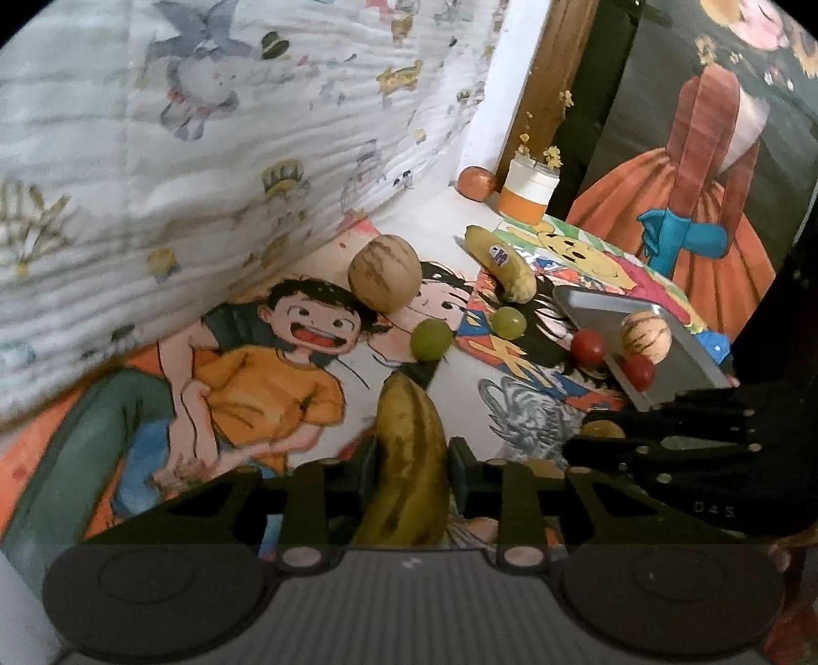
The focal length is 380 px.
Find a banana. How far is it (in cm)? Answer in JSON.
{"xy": [498, 257], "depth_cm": 35.4}
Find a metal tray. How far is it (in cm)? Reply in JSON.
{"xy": [688, 368], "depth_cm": 33.7}
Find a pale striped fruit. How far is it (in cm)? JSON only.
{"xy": [645, 333], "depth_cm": 27.5}
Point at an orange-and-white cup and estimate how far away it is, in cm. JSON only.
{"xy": [529, 185], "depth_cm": 52.1}
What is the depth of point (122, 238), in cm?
10.7
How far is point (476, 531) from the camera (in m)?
0.150
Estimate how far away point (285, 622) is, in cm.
4.1
